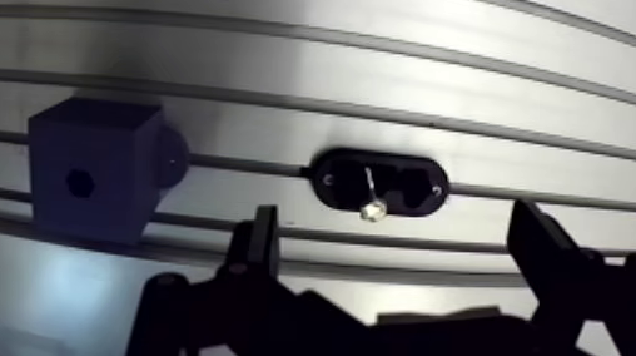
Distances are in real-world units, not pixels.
Point (x=82, y=350) from point (x=1, y=143), distance? Answer: 197 mm.
From where the camera stands, is point (x=635, y=168) or point (x=246, y=3) closer? Answer: Point (x=246, y=3).
So is point (x=564, y=35) further from the camera than 600 mm, would you say? Reply YES or NO. Answer: NO.
How far into the scene is point (x=611, y=92), counting from the camera? Answer: 356 mm.
So how far away from us is point (x=82, y=350) in this picture? Answer: 380 mm.
